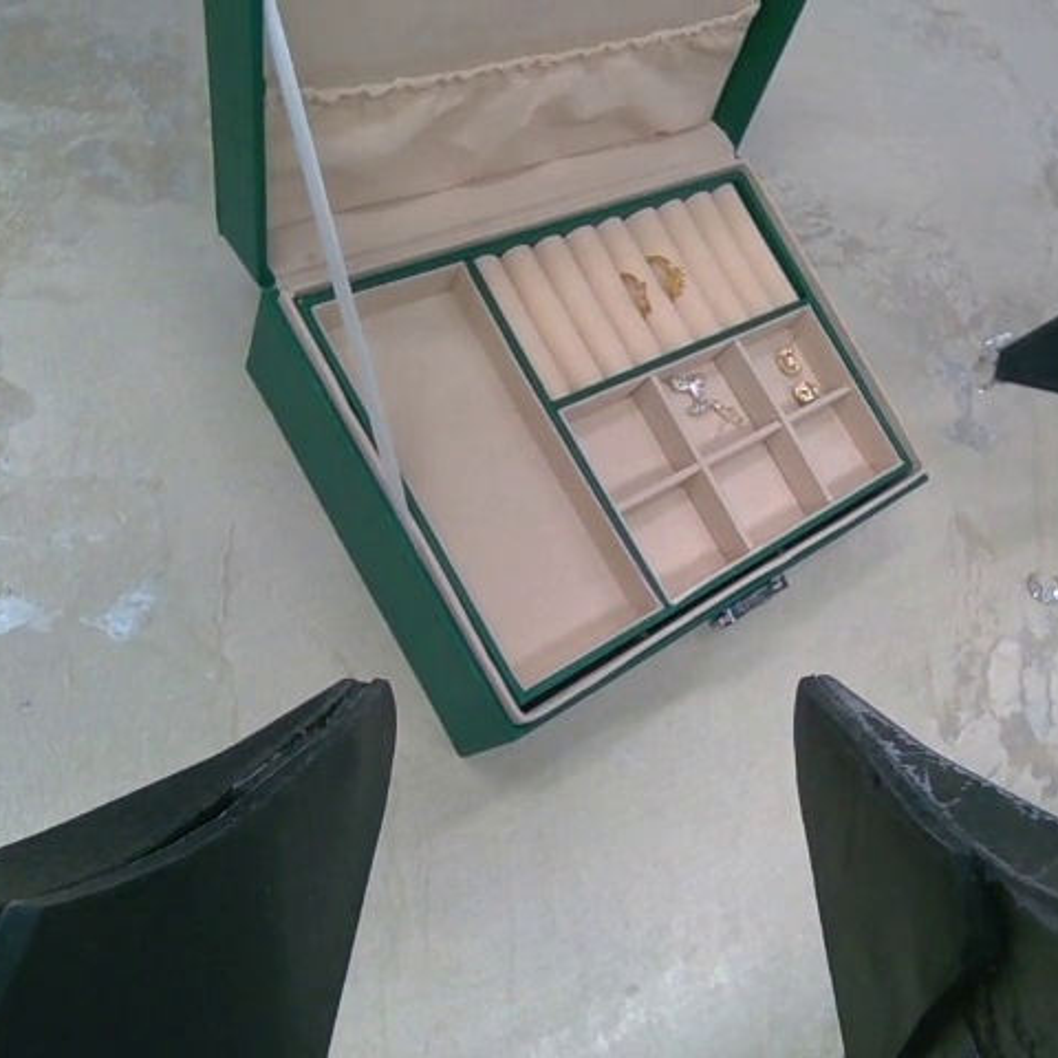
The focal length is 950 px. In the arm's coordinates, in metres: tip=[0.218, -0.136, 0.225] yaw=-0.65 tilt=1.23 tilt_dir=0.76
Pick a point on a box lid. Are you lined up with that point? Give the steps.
Box lid: pixel (428, 49)
Where the gripper would land, going straight down: (350, 808)
Offset right in the image ≈ -0.022 m (as if seen from straight overhead; perspective puts the point's pixel right of the landing spot)
Offset up in the image ≈ 0.219 m
Image right, in the arm's axes = (cos(yaw), sin(yaw)) = (cos(-0.65), sin(-0.65)) = (0.796, -0.605)
Image up, in the arm's axes = (-sin(yaw), cos(yaw)) = (0.605, 0.796)
Move = offset right × image right + offset up × image up = -0.022 × (0.796, -0.605) + 0.219 × (0.605, 0.796) = (0.115, 0.188) m
Goal = tip + move = (0.218, -0.136) + (0.115, 0.188) = (0.333, 0.052) m
Length of the move = √(0.115² + 0.188²) = 0.220 m
Lined up (within 0.02 m)? 0.220 ≥ 0.02, so no
